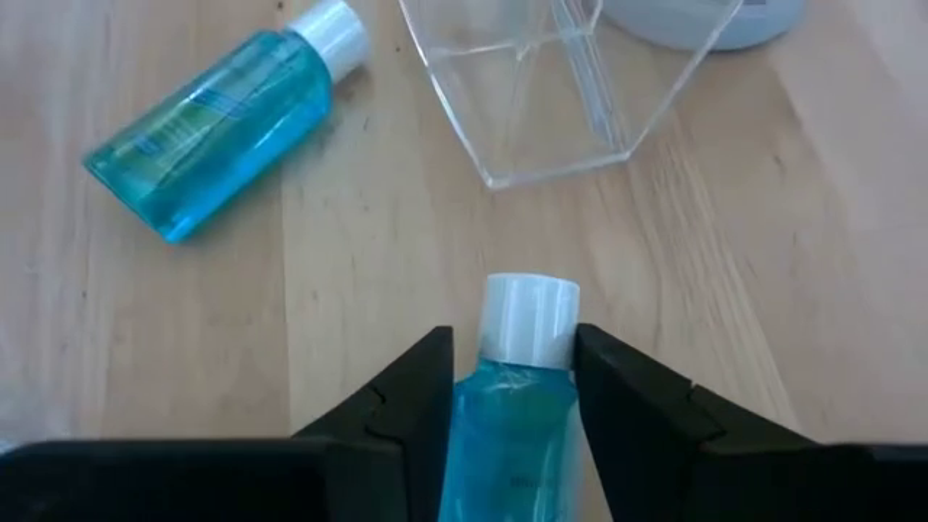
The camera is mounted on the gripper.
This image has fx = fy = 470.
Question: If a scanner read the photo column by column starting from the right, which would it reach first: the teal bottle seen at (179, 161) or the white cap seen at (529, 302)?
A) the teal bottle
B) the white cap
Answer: B)

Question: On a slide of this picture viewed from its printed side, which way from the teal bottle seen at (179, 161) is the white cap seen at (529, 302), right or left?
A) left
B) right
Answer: B)

